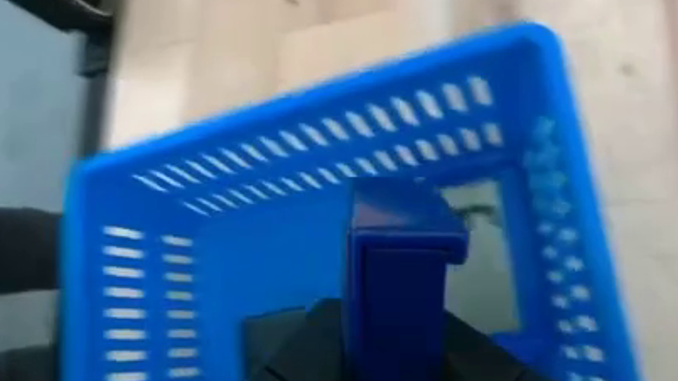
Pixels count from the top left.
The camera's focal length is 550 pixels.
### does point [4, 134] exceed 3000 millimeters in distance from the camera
No.

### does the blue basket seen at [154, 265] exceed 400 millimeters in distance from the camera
No.

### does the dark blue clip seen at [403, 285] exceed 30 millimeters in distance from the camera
Yes.

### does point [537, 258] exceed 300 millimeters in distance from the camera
No.

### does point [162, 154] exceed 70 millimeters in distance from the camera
Yes.

